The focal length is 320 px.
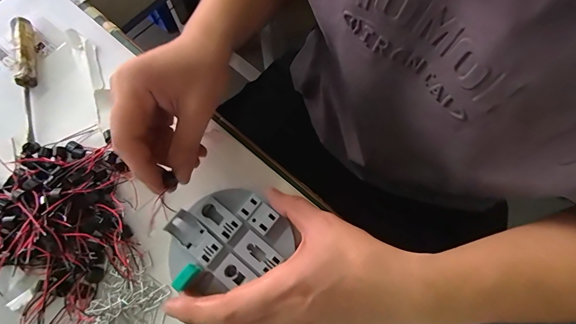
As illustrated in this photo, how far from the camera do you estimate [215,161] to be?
297 millimetres

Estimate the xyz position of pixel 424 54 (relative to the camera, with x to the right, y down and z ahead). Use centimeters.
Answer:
(9.8, -7.8, 23.3)

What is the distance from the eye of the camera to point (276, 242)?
0.892 ft

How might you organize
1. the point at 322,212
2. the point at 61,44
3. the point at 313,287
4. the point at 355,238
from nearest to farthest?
the point at 313,287, the point at 355,238, the point at 322,212, the point at 61,44

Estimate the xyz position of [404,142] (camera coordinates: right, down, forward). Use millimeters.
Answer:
(113, -18, 315)

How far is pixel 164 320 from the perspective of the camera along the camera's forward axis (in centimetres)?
26.5

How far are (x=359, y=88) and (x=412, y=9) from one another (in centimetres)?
9.9

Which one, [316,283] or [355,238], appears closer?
[316,283]

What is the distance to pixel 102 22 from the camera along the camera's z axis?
36.5 cm

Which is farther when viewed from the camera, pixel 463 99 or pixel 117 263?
pixel 117 263

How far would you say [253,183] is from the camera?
298 mm

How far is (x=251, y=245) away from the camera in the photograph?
0.264m

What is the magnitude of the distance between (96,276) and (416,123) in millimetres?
302

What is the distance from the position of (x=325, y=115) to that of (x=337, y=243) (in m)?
0.229

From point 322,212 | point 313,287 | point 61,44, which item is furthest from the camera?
point 61,44

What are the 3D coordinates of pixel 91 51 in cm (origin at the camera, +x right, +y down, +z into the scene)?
(-20.7, -11.6, 33.7)

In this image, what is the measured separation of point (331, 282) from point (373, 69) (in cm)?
17.4

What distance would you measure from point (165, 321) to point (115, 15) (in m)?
0.360

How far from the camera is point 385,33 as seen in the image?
0.236 metres

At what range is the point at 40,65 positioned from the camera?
332 mm

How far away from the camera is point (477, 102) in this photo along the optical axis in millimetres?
215

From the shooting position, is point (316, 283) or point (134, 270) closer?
point (316, 283)

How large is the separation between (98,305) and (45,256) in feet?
0.198
